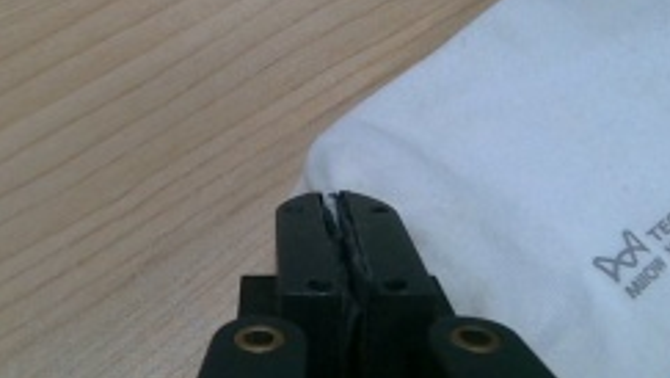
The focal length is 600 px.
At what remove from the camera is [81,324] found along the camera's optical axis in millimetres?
119

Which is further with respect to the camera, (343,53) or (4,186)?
(343,53)

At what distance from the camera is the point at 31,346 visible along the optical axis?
4.56 inches

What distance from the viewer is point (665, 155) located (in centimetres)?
13.0

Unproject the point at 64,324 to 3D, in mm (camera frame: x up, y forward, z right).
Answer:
(-28, 119, -57)

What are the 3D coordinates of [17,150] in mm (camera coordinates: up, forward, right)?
(9, 137, -77)

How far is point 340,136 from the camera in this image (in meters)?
0.129

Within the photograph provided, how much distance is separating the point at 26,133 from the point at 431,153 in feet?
0.317

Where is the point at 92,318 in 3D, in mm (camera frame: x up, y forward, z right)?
(-27, 120, -51)

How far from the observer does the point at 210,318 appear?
0.122 meters

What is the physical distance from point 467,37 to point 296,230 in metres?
0.081

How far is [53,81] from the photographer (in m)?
0.148

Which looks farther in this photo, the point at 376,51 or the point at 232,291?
the point at 376,51

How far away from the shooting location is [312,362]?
0.076 meters

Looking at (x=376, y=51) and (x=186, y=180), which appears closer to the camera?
(x=186, y=180)

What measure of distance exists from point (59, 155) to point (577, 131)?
4.63 inches

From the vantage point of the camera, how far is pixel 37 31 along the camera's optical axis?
155mm

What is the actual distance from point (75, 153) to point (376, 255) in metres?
0.090

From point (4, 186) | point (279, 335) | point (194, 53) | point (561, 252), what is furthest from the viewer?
point (194, 53)

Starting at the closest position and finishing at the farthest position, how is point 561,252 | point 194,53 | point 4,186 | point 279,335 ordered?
point 279,335 → point 561,252 → point 4,186 → point 194,53

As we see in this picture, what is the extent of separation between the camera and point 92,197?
133mm

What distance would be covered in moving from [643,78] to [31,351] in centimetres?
14.6
